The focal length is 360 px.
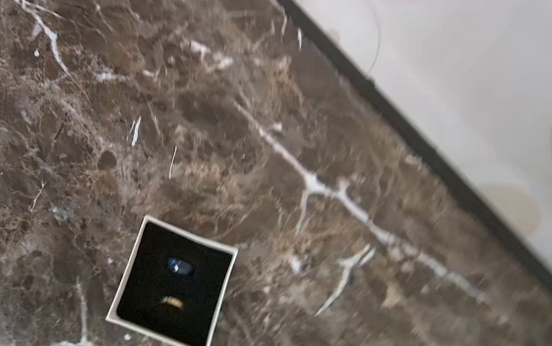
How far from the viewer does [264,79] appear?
0.345 metres

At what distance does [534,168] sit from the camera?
13.51 inches

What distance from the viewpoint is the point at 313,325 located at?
0.283 meters

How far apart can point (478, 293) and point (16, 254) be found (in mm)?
372

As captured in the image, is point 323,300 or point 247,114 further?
point 247,114

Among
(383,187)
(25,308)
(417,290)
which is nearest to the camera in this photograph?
(25,308)

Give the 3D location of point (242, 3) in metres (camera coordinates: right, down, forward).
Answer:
(-0.037, -0.159, 0.369)

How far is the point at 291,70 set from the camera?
0.356m

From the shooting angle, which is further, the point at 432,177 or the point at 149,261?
the point at 432,177

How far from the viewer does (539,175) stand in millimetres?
344

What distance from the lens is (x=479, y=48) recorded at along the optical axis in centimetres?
32.1

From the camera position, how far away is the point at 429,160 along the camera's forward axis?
36.5 centimetres

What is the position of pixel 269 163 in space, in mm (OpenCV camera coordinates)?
(-8, -7, 318)

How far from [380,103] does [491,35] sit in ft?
0.317

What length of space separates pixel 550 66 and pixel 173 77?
0.283m

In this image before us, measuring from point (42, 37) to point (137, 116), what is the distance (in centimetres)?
12.0

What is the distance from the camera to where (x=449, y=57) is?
34.0 centimetres

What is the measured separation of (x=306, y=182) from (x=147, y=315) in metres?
0.167

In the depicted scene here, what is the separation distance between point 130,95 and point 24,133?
0.097 meters

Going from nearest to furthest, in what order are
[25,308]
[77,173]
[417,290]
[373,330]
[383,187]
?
[25,308], [77,173], [373,330], [417,290], [383,187]

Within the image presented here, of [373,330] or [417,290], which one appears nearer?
[373,330]

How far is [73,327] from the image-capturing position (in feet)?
0.769

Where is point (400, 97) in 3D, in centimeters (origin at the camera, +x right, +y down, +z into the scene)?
(11.7, -6.9, 39.0)
